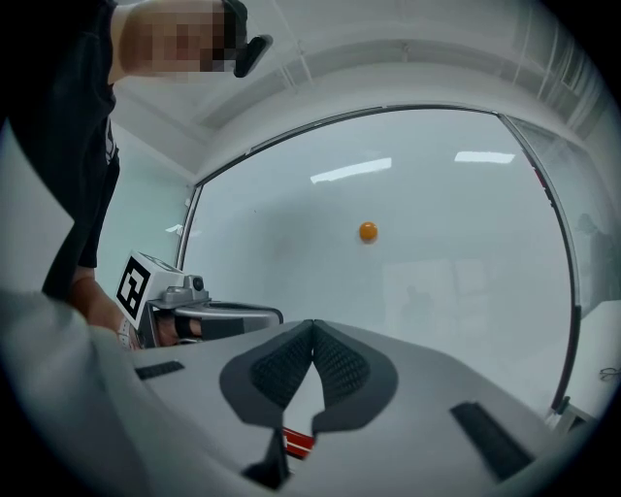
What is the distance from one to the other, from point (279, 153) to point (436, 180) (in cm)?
41.1

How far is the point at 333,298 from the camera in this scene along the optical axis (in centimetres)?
24.3

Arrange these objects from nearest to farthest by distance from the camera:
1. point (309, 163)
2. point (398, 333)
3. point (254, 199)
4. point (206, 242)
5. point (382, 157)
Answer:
point (398, 333)
point (382, 157)
point (309, 163)
point (254, 199)
point (206, 242)

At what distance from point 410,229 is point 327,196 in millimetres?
172

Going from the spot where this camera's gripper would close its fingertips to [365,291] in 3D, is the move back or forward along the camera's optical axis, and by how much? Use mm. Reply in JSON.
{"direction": "forward", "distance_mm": 119}

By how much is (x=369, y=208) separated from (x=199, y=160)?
2.45m

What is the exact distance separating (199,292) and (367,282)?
25.0 cm

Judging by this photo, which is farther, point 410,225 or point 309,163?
point 309,163

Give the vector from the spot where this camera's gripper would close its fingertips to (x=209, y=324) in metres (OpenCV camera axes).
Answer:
(-0.088, 0.017, 0.003)

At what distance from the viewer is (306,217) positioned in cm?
30.2

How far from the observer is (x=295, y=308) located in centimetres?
26.4

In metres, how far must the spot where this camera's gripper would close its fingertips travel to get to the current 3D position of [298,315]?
0.17

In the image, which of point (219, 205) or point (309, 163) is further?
point (219, 205)

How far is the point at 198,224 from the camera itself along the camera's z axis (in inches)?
19.68

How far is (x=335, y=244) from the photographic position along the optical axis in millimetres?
264

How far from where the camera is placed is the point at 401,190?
0.781ft

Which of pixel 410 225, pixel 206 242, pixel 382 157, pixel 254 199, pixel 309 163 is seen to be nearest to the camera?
pixel 410 225

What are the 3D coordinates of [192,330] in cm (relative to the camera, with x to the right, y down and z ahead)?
(-11.4, 7.8, 10.6)

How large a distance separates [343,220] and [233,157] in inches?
57.76

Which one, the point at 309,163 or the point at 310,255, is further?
the point at 309,163

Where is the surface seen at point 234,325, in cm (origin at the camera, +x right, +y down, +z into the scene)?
(-7.3, 7.2, 11.8)

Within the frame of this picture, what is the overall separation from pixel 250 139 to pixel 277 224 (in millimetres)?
1395

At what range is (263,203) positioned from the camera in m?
0.36

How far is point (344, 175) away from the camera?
291 millimetres

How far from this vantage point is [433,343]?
0.538ft

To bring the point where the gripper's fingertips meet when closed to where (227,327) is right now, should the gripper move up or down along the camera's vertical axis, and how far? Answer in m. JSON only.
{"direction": "down", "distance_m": 0.021}

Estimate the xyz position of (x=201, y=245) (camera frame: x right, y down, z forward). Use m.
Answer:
(-0.399, -0.012, 0.452)
